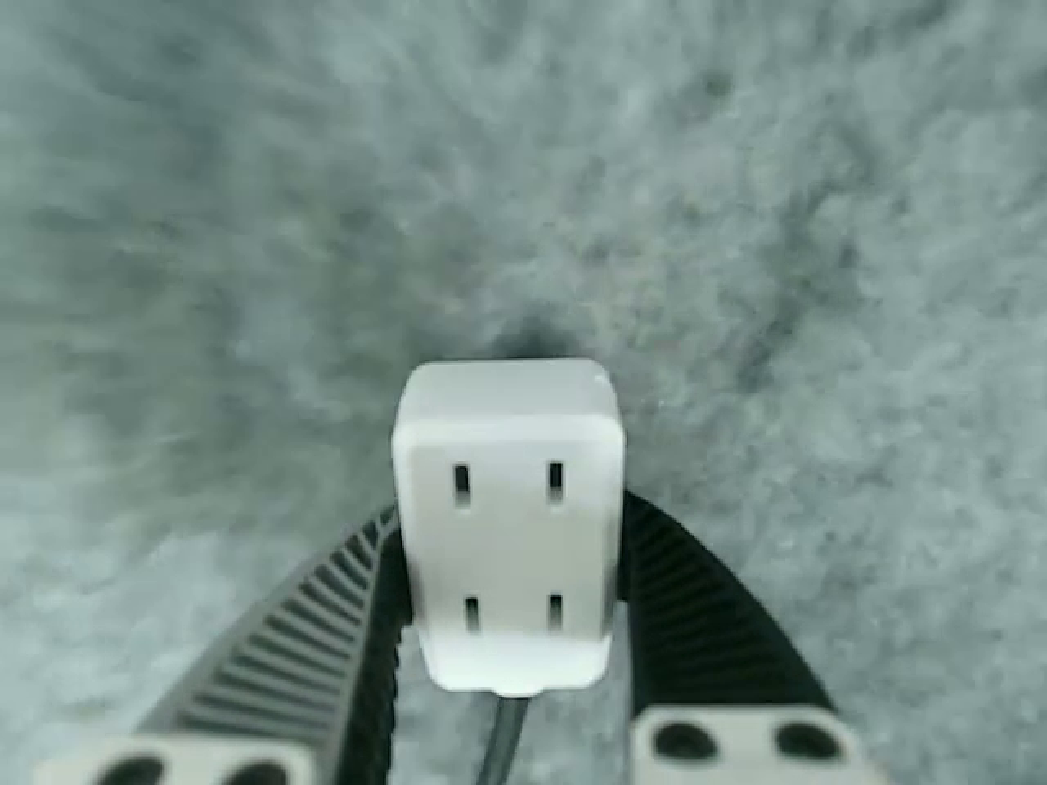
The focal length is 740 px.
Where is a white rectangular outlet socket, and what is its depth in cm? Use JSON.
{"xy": [507, 445], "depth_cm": 9.7}
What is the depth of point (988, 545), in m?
0.133
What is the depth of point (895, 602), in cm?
13.8
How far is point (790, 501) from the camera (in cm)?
13.1
